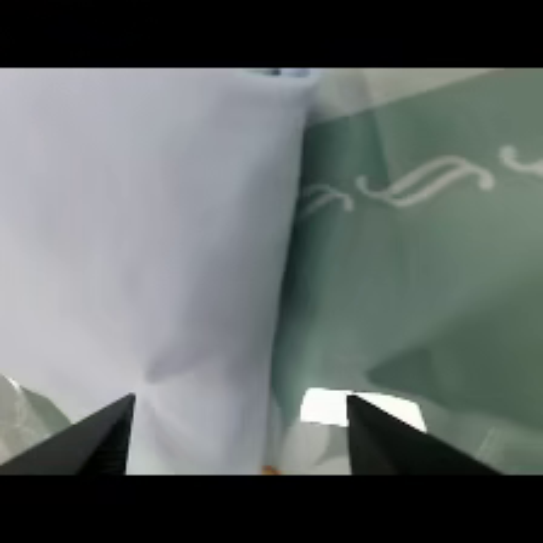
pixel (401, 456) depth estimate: 15.0 centimeters
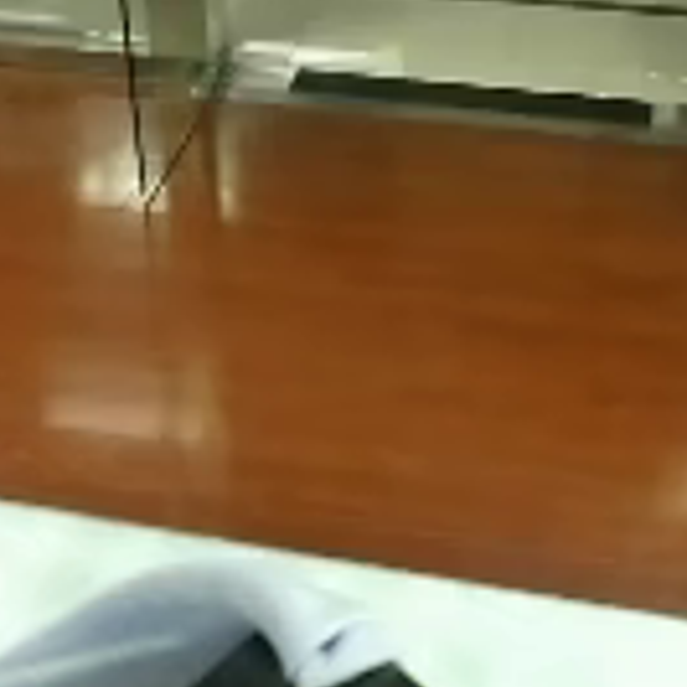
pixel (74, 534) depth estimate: 91.9 centimeters
